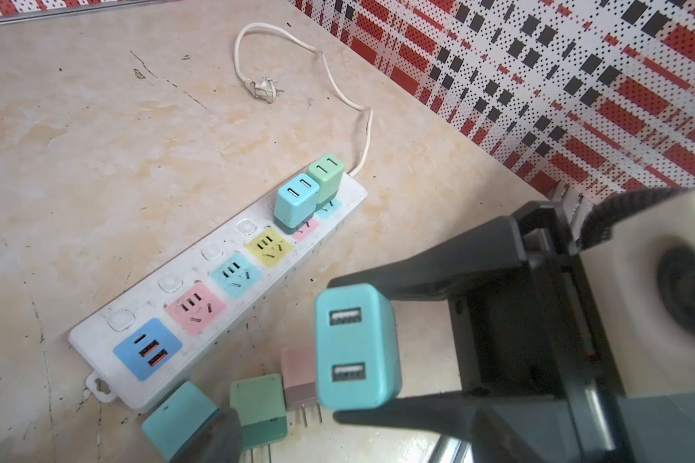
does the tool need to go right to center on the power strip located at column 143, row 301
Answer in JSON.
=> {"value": false}
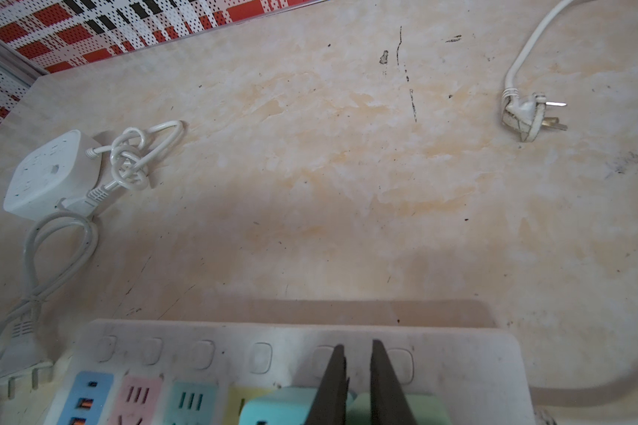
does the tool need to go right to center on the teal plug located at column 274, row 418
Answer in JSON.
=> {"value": false}
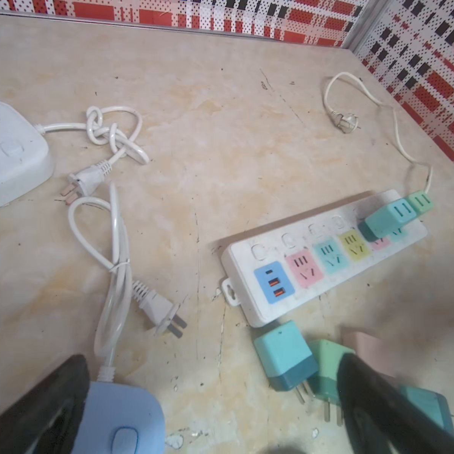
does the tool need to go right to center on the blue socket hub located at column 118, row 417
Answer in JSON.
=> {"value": false}
